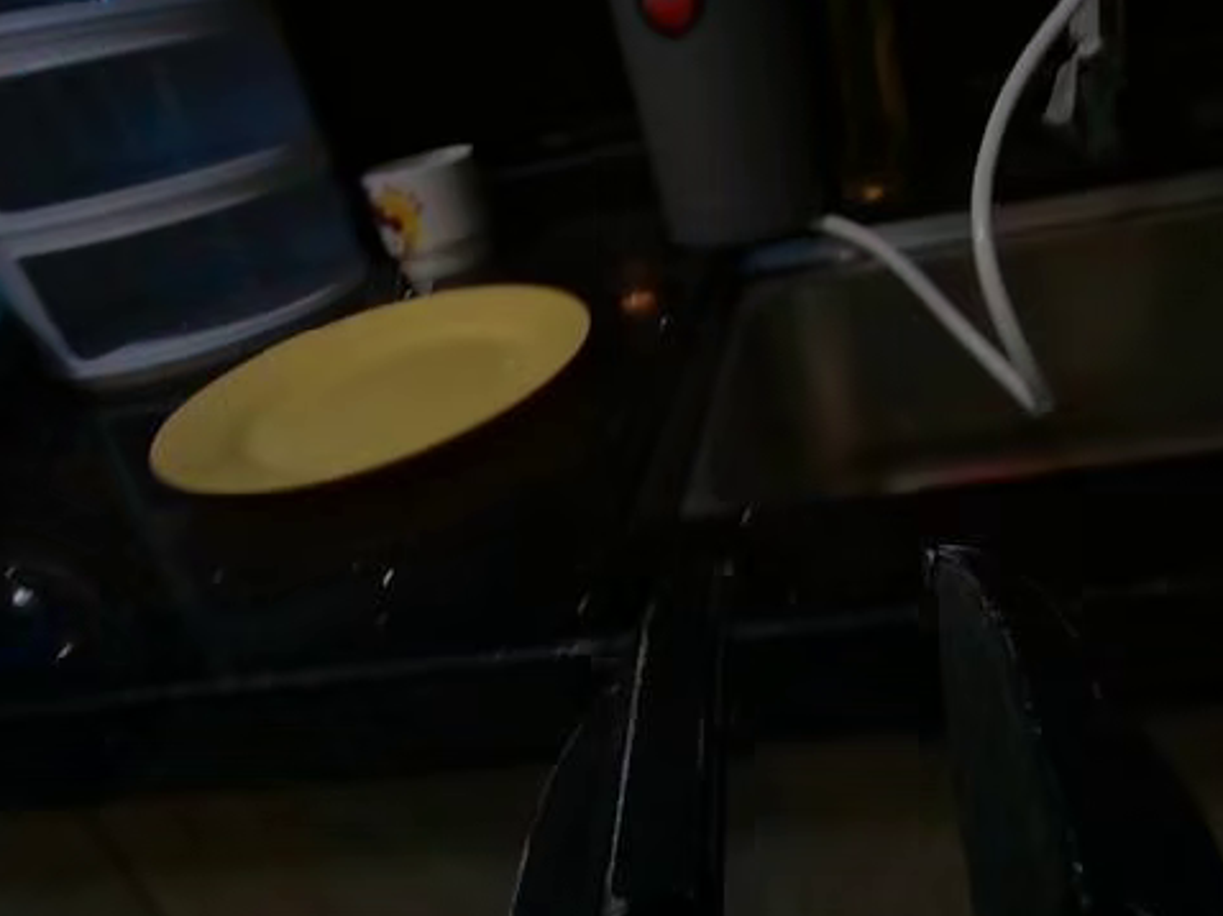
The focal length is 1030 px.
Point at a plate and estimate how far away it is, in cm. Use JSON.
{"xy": [387, 382], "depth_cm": 55.4}
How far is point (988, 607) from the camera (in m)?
0.091
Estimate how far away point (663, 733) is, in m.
0.076
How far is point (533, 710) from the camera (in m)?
0.306
